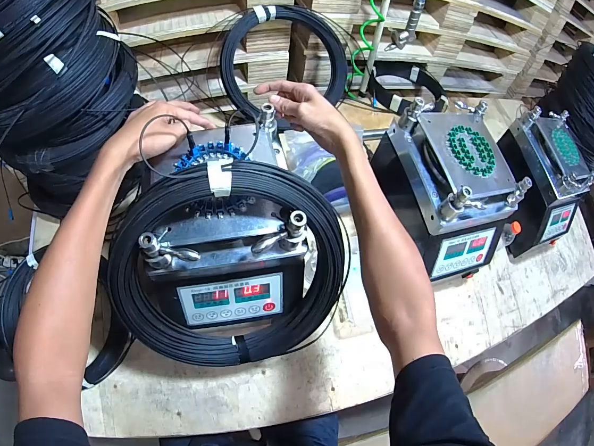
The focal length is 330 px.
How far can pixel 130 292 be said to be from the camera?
0.369 meters

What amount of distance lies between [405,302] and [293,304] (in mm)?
204

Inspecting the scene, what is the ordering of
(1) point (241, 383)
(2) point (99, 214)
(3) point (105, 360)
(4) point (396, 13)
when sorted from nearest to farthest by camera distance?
(2) point (99, 214), (3) point (105, 360), (1) point (241, 383), (4) point (396, 13)

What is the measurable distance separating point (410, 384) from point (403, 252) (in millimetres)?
150

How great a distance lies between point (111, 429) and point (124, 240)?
0.416 m

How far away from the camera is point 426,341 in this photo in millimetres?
314

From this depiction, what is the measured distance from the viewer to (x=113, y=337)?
49.2cm

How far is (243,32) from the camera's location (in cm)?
66.2

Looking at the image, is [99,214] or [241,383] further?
[241,383]

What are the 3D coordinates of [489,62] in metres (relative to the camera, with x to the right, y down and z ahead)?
(0.794, -0.594, 1.002)

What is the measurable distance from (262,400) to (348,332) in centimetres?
21.2

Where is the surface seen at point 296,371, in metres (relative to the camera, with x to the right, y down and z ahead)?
(0.010, 0.281, 0.578)

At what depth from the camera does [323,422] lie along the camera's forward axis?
60.4 centimetres

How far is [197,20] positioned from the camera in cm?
66.3

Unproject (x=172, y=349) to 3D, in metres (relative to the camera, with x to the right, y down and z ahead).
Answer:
(-0.173, 0.187, 0.423)

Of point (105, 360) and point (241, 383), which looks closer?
point (105, 360)

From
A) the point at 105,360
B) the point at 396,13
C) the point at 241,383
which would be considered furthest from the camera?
the point at 396,13

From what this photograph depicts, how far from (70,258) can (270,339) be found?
1.028 ft

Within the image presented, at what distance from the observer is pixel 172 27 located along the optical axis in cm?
64.5

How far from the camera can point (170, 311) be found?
17.75 inches

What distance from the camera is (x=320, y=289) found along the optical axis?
449 mm

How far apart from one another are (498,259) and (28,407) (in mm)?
971
